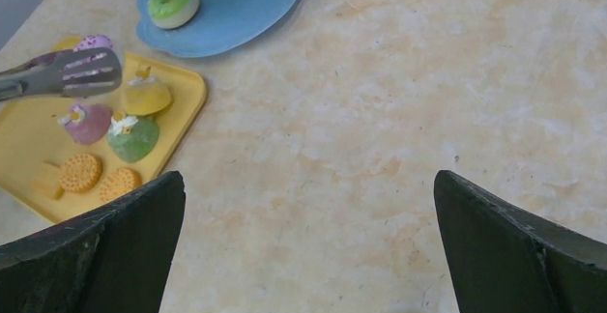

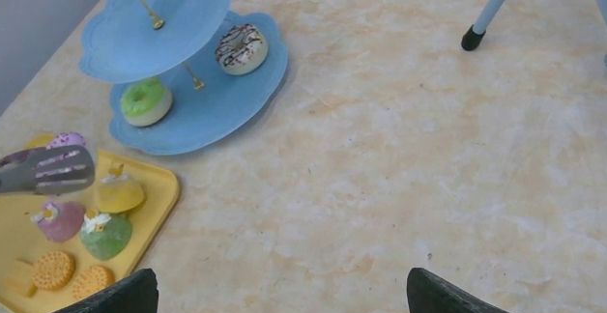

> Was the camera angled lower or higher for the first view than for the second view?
Lower
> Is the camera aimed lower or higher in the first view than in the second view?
Lower
